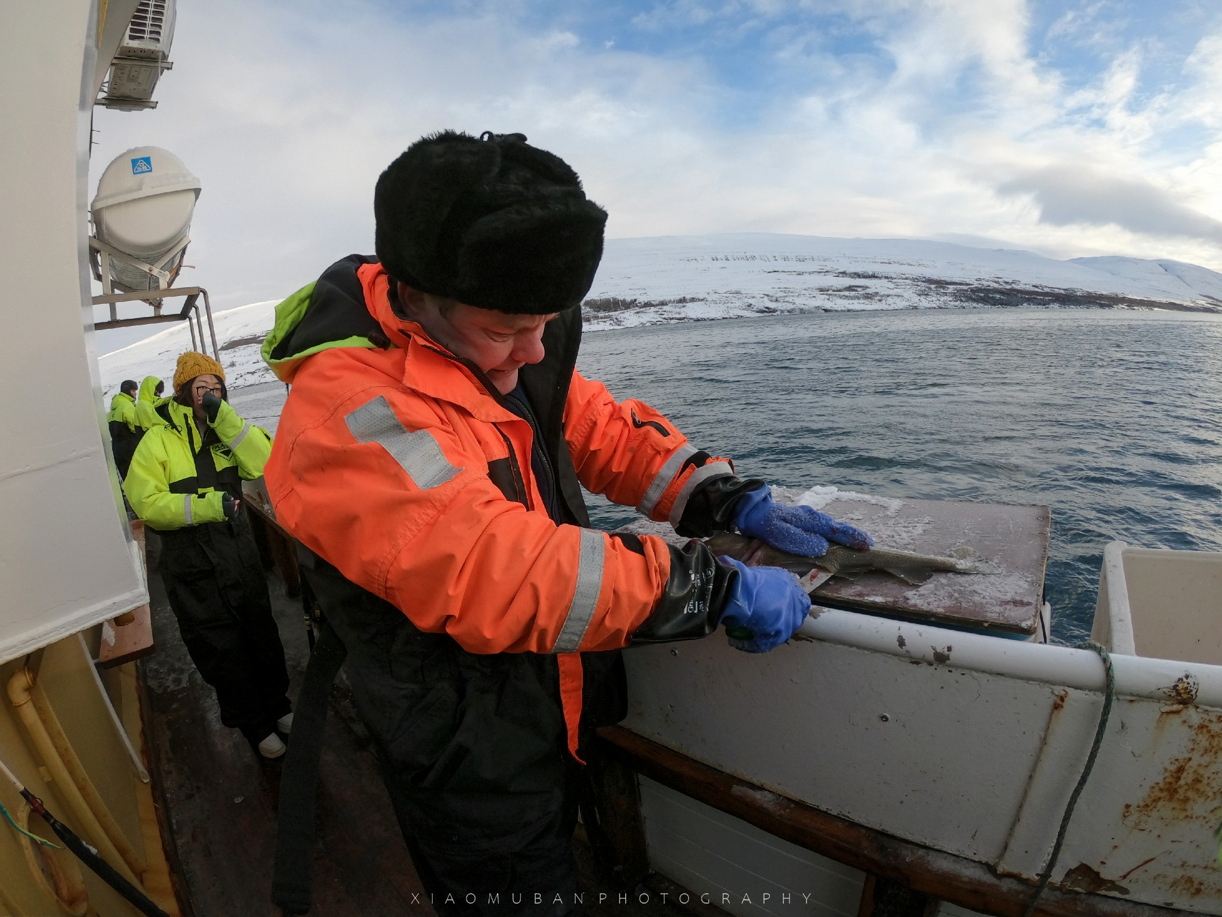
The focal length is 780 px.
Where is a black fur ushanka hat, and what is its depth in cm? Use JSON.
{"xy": [489, 224], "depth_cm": 98.0}
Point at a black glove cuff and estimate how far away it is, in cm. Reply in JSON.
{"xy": [690, 597], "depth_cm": 109.8}
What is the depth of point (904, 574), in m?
1.430
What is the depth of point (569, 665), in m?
1.227
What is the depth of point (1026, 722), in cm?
111.8
